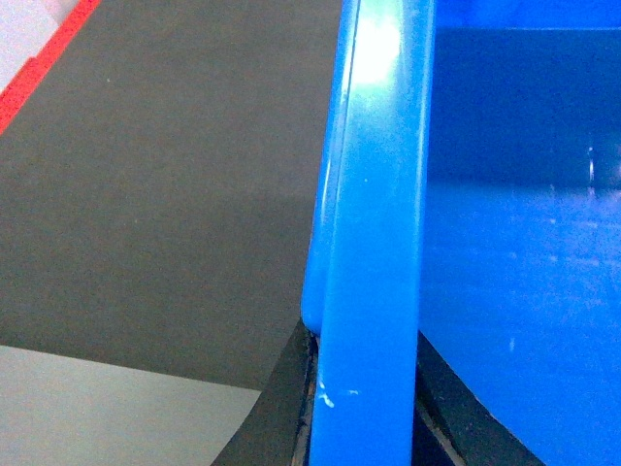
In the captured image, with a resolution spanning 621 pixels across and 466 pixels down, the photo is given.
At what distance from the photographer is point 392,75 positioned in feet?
0.24

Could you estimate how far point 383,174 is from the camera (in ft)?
0.22

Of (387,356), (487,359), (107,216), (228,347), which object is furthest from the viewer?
(107,216)

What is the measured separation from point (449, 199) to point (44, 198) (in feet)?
1.42

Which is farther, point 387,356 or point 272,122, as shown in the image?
point 272,122

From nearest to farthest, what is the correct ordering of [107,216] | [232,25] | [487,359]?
1. [487,359]
2. [107,216]
3. [232,25]

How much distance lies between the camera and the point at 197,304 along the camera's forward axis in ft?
1.11

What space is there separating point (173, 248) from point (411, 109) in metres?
0.34

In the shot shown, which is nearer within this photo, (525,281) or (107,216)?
(525,281)

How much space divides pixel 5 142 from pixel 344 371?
0.60 m

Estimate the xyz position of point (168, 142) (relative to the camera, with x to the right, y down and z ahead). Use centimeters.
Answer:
(-17.3, -11.5, 44.9)

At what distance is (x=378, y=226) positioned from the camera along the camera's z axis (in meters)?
0.07

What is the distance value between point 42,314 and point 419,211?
40.3cm

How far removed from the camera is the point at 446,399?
0.07m

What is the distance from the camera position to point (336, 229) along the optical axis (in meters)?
0.07

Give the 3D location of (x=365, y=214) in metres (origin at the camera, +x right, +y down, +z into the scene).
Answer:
(0.008, -0.005, 0.066)

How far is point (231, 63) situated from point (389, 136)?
50.7cm

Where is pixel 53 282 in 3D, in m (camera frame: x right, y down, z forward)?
(-0.253, 0.038, 0.371)

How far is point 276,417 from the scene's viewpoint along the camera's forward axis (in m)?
0.07

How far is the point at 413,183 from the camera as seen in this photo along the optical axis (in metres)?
0.07

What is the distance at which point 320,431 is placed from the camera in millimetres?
58

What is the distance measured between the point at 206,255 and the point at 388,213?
0.32 metres

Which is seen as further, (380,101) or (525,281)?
(525,281)
